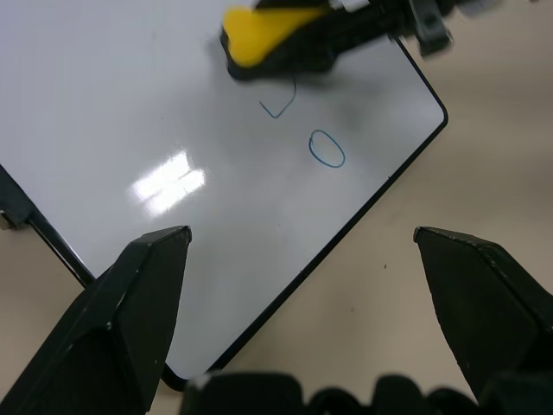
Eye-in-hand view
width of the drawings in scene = 27 millimetres
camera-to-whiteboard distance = 162 millimetres
